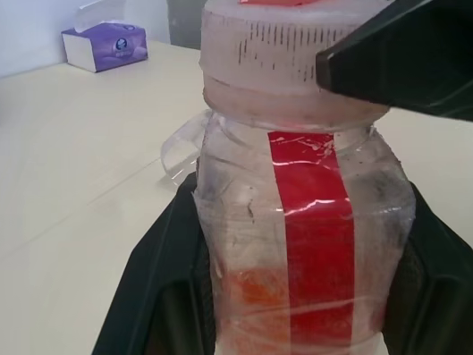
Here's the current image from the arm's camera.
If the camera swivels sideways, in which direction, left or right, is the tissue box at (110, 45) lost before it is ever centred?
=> Right
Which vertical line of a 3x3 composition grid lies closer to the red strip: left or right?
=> Right
